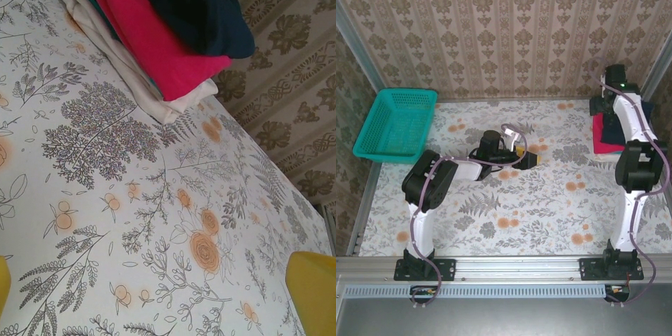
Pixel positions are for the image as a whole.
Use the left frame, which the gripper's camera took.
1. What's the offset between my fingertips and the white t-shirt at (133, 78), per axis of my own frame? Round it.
Left 1 cm, then up 2 cm, then forward 28 cm
